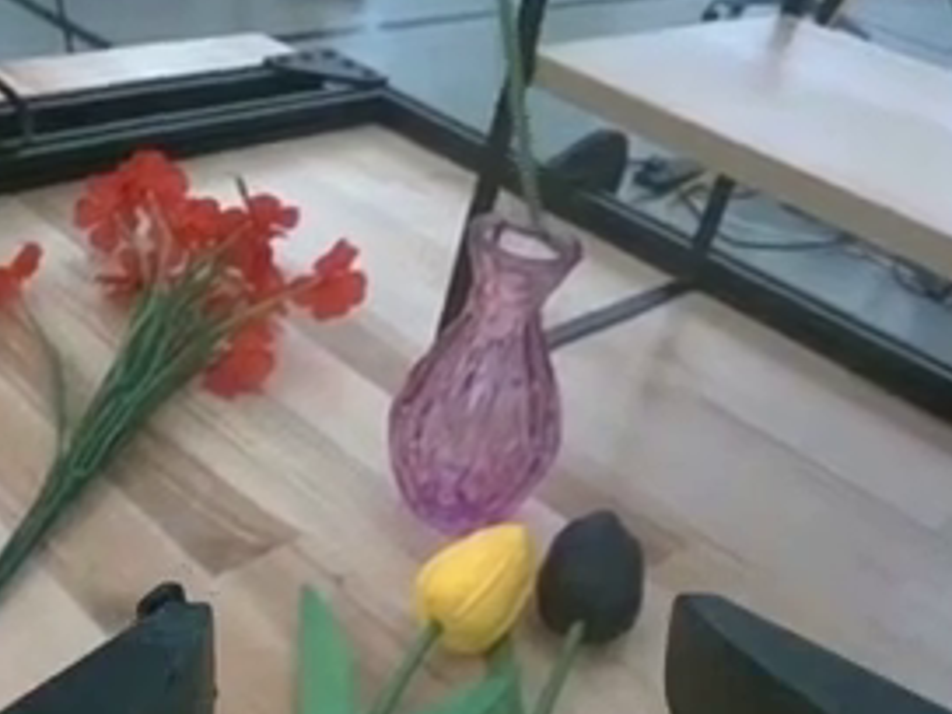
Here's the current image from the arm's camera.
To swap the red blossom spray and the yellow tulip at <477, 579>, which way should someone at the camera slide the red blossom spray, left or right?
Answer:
right
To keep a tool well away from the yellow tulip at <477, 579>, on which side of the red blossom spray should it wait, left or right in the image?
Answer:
left
